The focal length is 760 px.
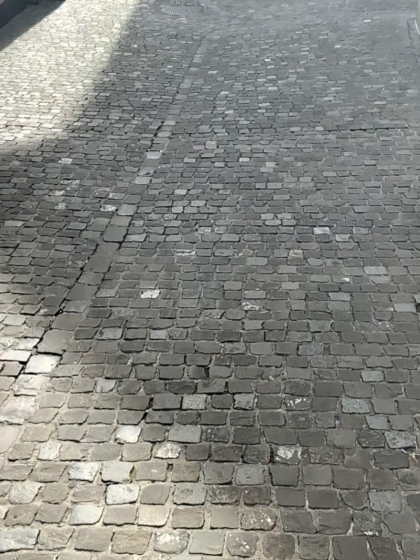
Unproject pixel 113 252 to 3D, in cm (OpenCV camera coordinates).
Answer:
(-50, -15, 402)

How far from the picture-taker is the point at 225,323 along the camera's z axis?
330 cm

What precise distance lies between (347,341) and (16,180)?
109 inches

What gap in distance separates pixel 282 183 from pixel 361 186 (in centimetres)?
49

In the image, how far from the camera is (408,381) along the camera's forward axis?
283cm

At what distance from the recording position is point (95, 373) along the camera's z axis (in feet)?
9.68

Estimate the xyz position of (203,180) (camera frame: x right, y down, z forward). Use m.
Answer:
(-0.04, -0.64, 4.94)

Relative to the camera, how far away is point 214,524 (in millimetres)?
2141

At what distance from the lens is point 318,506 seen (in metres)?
2.20

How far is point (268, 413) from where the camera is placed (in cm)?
268

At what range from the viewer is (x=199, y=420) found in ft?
8.70

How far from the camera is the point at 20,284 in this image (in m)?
3.68

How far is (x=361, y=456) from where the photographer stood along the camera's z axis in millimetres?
2420

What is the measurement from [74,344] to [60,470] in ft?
2.74

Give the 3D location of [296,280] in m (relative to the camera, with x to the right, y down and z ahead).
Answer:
(0.42, 0.00, 3.66)
